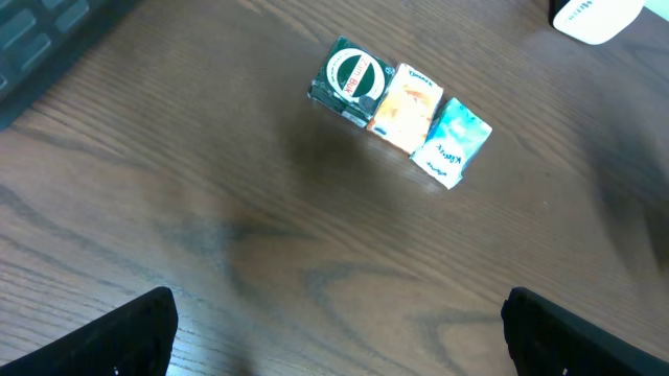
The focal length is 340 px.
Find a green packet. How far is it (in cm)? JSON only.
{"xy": [351, 81], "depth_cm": 30.6}
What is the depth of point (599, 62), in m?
0.463
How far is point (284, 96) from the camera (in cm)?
31.1
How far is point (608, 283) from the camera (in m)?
0.372
